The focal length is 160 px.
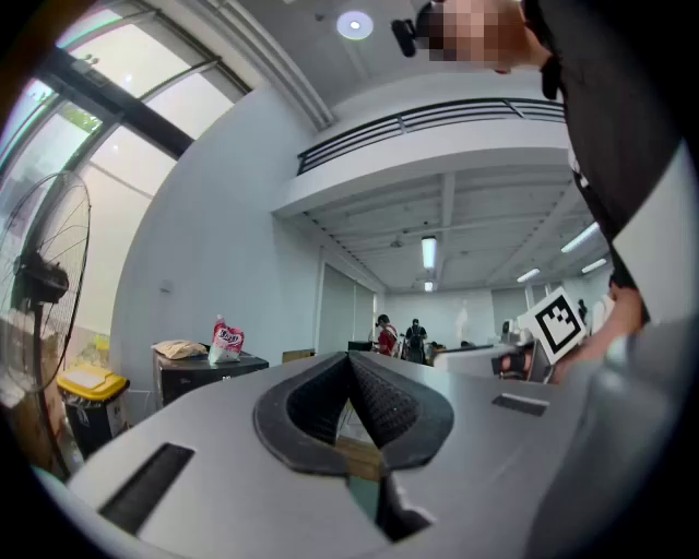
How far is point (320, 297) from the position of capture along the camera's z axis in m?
2.661

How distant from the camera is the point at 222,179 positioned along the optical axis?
4.162 ft

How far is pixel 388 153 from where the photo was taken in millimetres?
1253

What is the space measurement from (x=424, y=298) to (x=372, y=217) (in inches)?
167.62

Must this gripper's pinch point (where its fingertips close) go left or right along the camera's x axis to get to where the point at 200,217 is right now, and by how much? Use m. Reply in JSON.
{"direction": "left", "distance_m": 1.280}

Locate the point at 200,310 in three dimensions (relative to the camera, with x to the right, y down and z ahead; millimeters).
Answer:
(-1216, 298, 1088)

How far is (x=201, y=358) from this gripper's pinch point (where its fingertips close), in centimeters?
102.5

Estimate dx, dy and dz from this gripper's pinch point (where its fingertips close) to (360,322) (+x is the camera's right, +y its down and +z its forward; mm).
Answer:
(391, 1281, 4366)

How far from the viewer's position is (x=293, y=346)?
6.630 feet

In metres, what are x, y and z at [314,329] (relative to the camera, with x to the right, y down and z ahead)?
(-0.508, 0.846, 2.462)

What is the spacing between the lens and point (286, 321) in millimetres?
1978

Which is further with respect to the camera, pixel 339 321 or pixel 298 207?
pixel 339 321

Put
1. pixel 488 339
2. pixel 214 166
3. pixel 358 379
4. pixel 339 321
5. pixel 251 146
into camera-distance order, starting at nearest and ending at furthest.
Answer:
1. pixel 358 379
2. pixel 214 166
3. pixel 251 146
4. pixel 339 321
5. pixel 488 339

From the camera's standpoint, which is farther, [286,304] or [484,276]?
[484,276]

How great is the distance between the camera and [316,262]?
2.660m

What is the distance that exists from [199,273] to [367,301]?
177.99 inches

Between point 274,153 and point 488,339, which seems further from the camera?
point 488,339

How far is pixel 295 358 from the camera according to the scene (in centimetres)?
199.4

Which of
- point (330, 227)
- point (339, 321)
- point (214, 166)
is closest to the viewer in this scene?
point (214, 166)

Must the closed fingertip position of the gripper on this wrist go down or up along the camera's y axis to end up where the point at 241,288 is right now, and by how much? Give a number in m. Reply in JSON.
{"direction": "down", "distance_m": 0.085}

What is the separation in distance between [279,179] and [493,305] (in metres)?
6.846

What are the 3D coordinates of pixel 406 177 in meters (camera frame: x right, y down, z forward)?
(0.531, -0.864, 1.282)

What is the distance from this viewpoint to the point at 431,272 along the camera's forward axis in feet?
14.028

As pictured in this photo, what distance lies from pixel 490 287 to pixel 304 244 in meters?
6.167

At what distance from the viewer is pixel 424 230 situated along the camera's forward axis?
7.413 ft

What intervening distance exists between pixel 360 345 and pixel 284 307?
1764 millimetres

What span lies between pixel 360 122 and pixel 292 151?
3.942 feet
